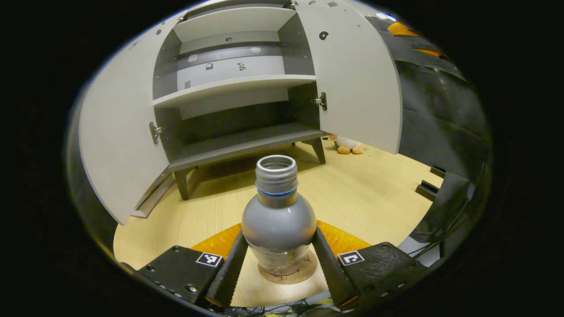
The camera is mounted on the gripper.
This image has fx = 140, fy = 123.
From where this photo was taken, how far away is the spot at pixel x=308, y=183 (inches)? around 14.0 inches
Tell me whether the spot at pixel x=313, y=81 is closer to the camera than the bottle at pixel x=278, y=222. nope
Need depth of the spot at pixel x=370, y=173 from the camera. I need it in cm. around 35.2 centimetres
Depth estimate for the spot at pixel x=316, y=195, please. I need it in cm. around 30.8 centimetres
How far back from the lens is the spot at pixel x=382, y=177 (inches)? around 12.8 inches
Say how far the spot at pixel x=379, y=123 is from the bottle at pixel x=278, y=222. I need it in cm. around 25.4 centimetres
